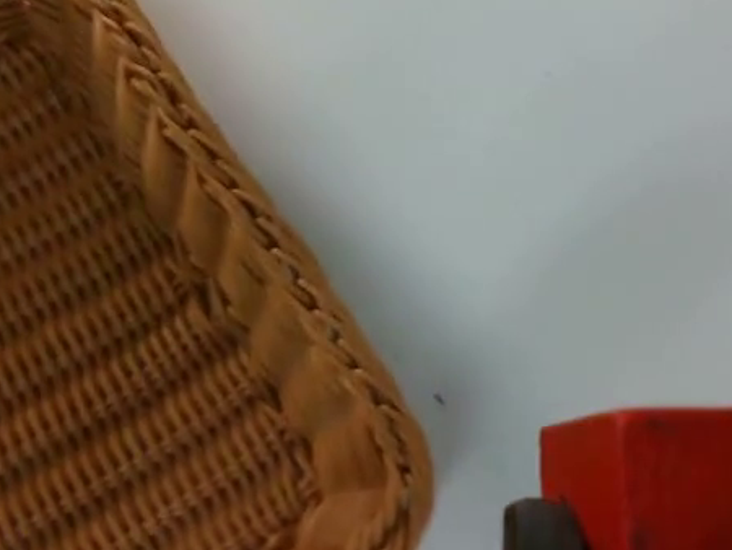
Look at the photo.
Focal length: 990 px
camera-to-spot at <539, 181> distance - 405 mm
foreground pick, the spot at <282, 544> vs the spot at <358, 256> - the spot at <282, 544>
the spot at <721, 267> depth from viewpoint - 392 mm
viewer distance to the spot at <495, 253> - 394 mm
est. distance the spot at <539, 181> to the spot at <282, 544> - 177 mm
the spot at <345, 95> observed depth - 418 mm
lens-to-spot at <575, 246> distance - 395 mm
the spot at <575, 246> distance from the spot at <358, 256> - 87 mm
